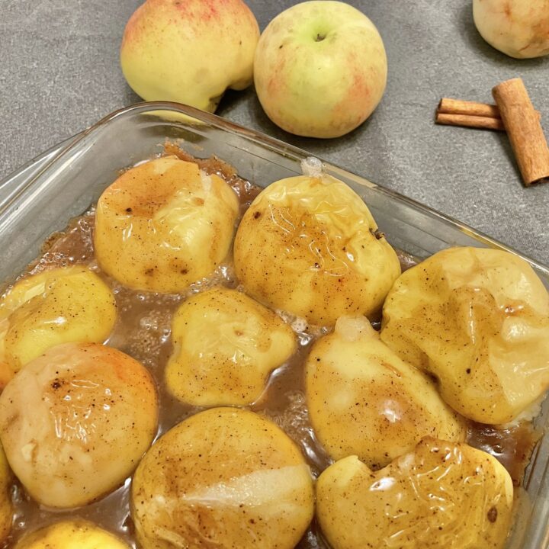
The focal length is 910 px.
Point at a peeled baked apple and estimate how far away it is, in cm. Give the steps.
Location: (223, 486)
Edge pixels: (133, 492), (311, 478)
Size in pixels = √((311 − 133)² + (492 − 478)²) = 179 px
Actual size ≈ 6.8 cm
Distance from the camera = focal length × actual size / size in pixels = 910 × 6.8 / 179 = 34.6 cm
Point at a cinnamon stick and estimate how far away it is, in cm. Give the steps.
Location: (470, 121)
Edge pixels: (435, 117), (504, 126)
Size in pixels = √((504 − 435)² + (126 − 117)²) = 70 px
Actual size ≈ 4.0 cm
Distance from the camera = focal length × actual size / size in pixels = 910 × 4.0 / 70 = 52.0 cm
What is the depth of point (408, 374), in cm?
36.5
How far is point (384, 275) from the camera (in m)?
0.39
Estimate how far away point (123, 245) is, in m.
0.40
